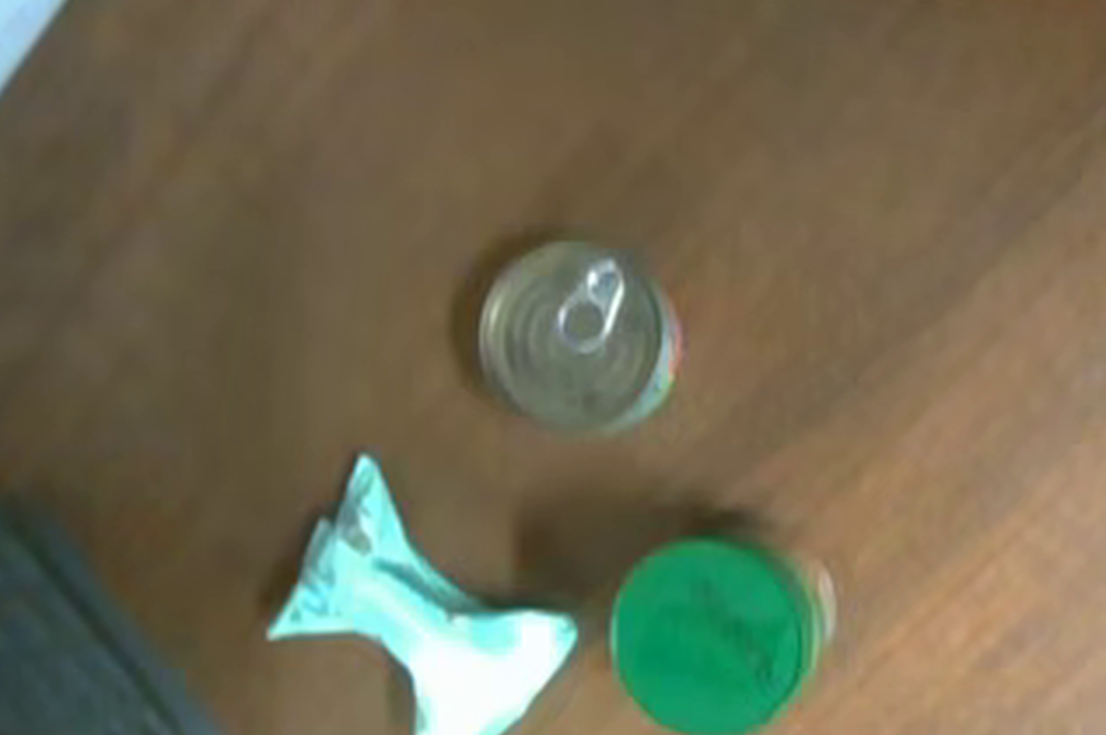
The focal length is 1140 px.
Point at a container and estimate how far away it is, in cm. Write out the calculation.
Position in the image: (575, 320)
Edges: (481, 337), (680, 337)
Size in pixels = 680 − 481 = 199 px
Real size ≈ 8.0 cm
Depth = focal length × real size ÷ size in pixels = 1140 × 8.0 ÷ 199 = 45.8 cm
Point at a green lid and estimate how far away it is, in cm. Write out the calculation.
Position in the image: (715, 617)
Edges: (614, 638), (817, 638)
Size in pixels = 817 − 614 = 203 px
Real size ≈ 6.7 cm
Depth = focal length × real size ÷ size in pixels = 1140 × 6.7 ÷ 203 = 37.6 cm
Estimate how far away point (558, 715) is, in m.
0.476
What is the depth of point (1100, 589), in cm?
41.6
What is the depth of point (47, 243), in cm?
56.1
